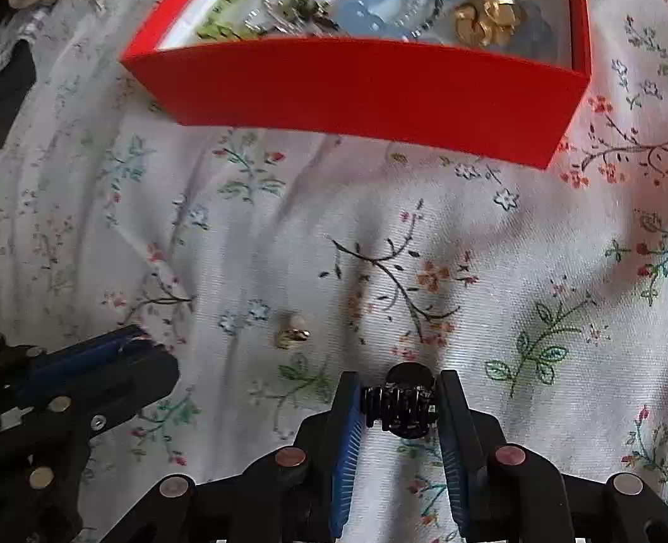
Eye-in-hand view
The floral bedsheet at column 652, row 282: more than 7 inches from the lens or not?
nope

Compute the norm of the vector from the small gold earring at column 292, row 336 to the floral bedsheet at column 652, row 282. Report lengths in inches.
about 5.2 inches

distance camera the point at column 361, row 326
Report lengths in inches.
about 5.3 inches

